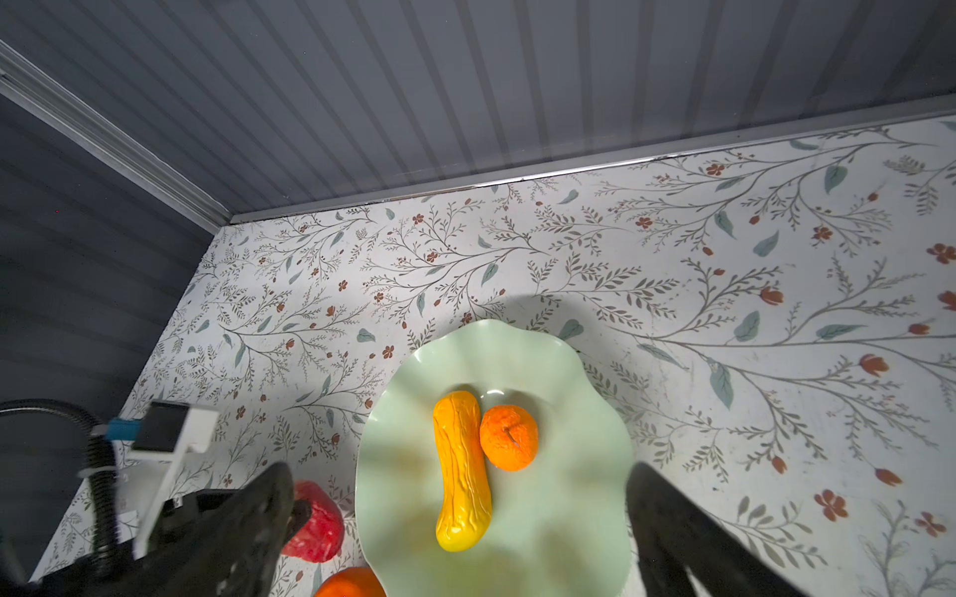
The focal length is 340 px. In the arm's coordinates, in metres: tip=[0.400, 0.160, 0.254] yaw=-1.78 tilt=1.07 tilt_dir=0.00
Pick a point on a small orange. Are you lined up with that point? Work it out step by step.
Small orange: at (509, 428)
Where the gripper would land if lowered vertically: (557, 504)
Offset right in the picture ≈ -0.027 m
Offset up in the picture ≈ 0.052 m
Picture right, in the arm's axes = (cos(yaw), sin(yaw)) = (cos(-1.78), sin(-1.78)) = (-0.208, -0.978)
Picture up, in the arm's axes = (-sin(yaw), cos(yaw)) = (0.978, -0.208)
Move = offset right · picture right + offset up · picture up = -0.027 · (-0.208, -0.978) + 0.052 · (0.978, -0.208) = (0.056, 0.016) m
Target = tip + move = (0.400, 0.160) + (0.056, 0.016) = (0.456, 0.176) m
Length of the move = √(0.056² + 0.016²) = 0.058 m
Lined up (within 0.02 m)? 0.058 ≥ 0.02, so no
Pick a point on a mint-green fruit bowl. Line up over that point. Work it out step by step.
Mint-green fruit bowl: at (552, 546)
Where the gripper would land if lowered vertically: (557, 504)
Offset right in the picture ≈ -0.006 m
Offset up in the picture ≈ -0.026 m
Picture right, in the arm's axes = (cos(yaw), sin(yaw)) = (cos(-1.78), sin(-1.78)) = (-0.208, -0.978)
Picture up, in the arm's axes = (-sin(yaw), cos(yaw)) = (0.978, -0.208)
Move = offset right · picture right + offset up · picture up = -0.006 · (-0.208, -0.978) + (-0.026) · (0.978, -0.208) = (-0.024, 0.011) m
Target = tip + move = (0.400, 0.160) + (-0.024, 0.011) = (0.376, 0.171) m
Length of the move = √((-0.024)² + 0.011²) = 0.026 m
Lined up already (within 0.02 m)? 0.026 ≥ 0.02, so no
